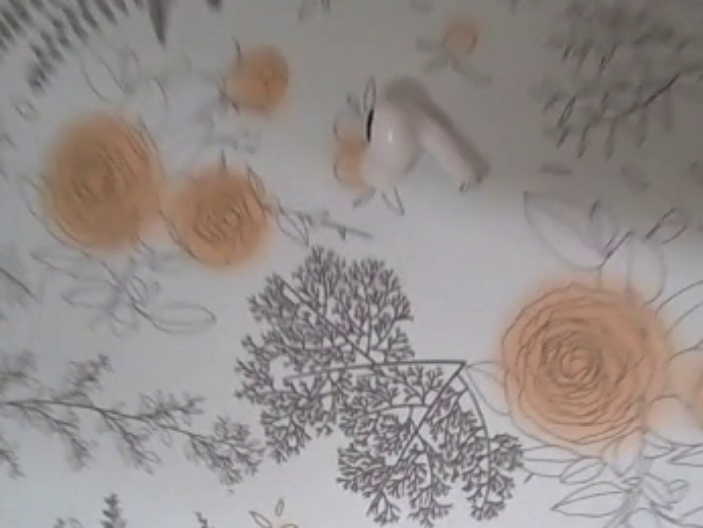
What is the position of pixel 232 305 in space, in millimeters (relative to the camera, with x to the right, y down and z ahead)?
(-33, 12, 224)

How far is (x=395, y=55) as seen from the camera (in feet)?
0.697

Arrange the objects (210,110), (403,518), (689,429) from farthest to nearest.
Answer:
1. (210,110)
2. (403,518)
3. (689,429)

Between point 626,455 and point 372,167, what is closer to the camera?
point 626,455

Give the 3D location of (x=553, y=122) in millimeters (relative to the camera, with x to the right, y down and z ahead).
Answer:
(51, -36, 198)

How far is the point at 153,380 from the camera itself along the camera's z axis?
0.757 ft

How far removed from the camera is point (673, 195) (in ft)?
0.618

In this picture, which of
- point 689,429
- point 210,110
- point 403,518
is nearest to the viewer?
point 689,429

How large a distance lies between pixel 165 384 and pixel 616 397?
0.124 metres

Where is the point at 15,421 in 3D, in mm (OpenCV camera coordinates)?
(-102, 48, 245)

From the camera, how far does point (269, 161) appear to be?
0.223 m

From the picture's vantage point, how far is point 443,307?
0.205m

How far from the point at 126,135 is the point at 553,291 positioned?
0.132 metres

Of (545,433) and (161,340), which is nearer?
(545,433)

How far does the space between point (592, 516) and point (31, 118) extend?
19.9cm

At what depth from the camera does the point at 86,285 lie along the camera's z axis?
24.0 centimetres

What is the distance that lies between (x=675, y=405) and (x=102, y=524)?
16.4cm

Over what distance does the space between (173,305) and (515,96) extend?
0.365 ft

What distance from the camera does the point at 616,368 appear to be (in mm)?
191

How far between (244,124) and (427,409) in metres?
0.094

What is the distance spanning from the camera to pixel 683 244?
187mm

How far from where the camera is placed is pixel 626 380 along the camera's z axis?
0.190 meters

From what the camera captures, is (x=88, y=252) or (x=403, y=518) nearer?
(x=403, y=518)
